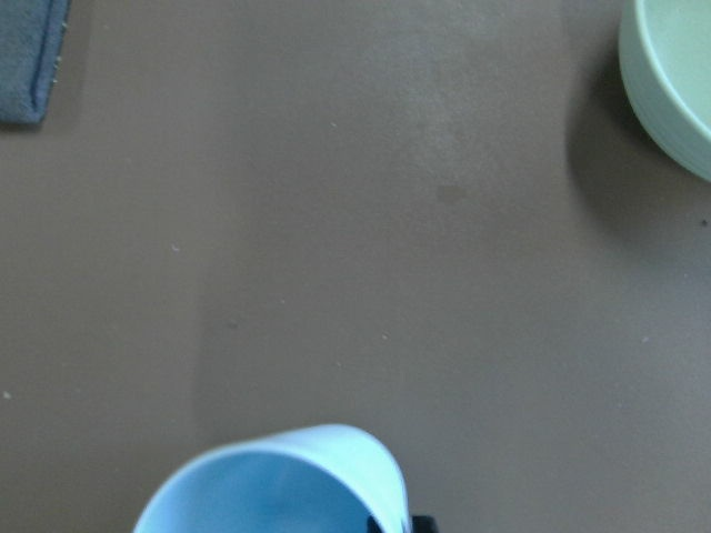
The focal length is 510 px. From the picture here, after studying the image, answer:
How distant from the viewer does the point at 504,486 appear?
0.701 ft

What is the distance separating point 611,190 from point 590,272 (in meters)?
0.04

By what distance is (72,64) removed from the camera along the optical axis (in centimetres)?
25.0

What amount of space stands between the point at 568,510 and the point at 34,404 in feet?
0.77

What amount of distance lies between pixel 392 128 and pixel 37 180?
0.17m

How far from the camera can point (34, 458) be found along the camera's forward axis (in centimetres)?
22.3

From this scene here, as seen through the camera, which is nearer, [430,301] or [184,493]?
[184,493]

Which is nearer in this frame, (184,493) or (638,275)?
(184,493)

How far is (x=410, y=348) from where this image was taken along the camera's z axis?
22.3cm

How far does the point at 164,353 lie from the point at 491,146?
0.572 feet

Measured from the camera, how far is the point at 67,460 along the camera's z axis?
8.75 inches

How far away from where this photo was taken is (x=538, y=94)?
0.780ft

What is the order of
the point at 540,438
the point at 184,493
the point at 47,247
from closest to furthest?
the point at 184,493 → the point at 540,438 → the point at 47,247

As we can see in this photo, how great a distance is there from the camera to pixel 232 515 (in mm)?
202

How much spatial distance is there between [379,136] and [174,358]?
0.14 m

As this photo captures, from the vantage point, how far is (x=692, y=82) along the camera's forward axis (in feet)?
0.74

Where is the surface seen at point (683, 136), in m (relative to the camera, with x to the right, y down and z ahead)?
(0.117, -0.046, 0.183)

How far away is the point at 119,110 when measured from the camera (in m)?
0.24

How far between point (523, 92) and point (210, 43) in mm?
151

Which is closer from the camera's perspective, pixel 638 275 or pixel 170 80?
pixel 638 275

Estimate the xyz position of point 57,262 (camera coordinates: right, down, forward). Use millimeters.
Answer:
(-137, -1, 235)

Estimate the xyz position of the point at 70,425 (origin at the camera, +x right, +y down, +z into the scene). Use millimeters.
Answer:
(-125, 71, 224)

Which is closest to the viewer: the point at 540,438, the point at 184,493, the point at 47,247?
the point at 184,493
